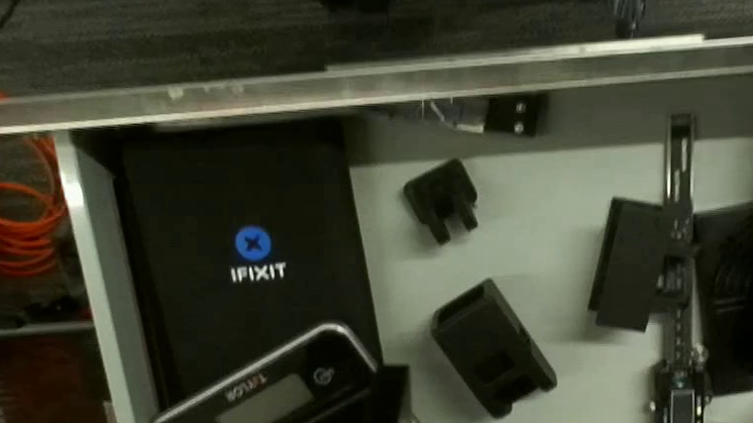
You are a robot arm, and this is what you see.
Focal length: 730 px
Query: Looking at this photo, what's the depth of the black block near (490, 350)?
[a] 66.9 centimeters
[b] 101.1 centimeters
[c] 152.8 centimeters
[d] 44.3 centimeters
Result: [d]
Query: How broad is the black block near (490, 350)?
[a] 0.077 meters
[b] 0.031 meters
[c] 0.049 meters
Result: [c]
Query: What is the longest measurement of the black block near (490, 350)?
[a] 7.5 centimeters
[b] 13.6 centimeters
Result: [a]
